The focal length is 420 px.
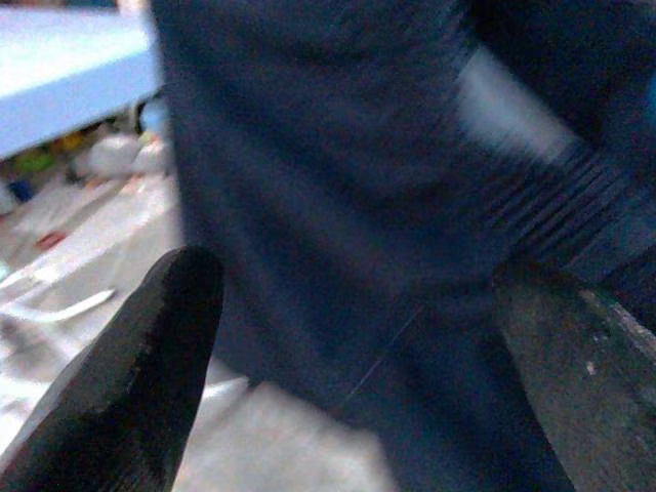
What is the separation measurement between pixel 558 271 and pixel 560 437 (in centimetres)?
3.1

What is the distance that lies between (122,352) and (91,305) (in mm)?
1077

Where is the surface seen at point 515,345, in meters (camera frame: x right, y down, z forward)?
(0.040, 0.022, 0.091)

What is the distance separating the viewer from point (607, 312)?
71mm

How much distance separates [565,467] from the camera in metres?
0.072

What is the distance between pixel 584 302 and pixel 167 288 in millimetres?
75

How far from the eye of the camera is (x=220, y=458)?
839 millimetres

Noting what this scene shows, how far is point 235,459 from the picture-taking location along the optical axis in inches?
32.94

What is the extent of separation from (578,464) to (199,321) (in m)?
0.072

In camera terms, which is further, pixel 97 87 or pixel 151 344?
pixel 97 87

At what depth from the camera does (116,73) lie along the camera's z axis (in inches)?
15.72

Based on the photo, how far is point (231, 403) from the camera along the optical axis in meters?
0.894

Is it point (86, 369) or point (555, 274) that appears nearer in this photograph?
point (86, 369)

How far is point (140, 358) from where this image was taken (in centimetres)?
6.1

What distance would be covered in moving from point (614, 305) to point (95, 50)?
19.67 inches

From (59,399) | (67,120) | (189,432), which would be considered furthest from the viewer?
(67,120)

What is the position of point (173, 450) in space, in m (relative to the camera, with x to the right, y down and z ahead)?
(-0.026, 0.034, 0.069)

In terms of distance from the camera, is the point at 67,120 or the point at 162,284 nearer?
the point at 162,284

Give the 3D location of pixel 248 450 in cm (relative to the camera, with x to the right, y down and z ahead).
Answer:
(-16.8, 41.7, 84.6)

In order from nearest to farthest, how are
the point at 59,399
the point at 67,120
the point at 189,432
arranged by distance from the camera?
the point at 59,399 < the point at 189,432 < the point at 67,120

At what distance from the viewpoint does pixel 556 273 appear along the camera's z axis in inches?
3.31

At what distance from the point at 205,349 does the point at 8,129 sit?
371 millimetres

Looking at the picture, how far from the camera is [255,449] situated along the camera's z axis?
84.6 centimetres
